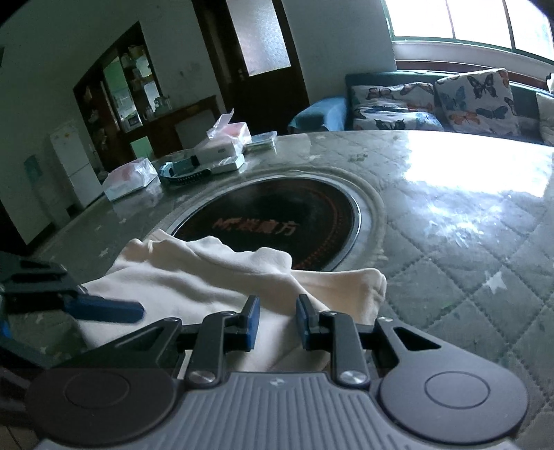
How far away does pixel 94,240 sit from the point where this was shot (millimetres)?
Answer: 398
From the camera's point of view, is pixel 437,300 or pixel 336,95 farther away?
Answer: pixel 336,95
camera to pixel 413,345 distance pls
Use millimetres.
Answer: 71
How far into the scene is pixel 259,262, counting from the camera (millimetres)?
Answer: 207
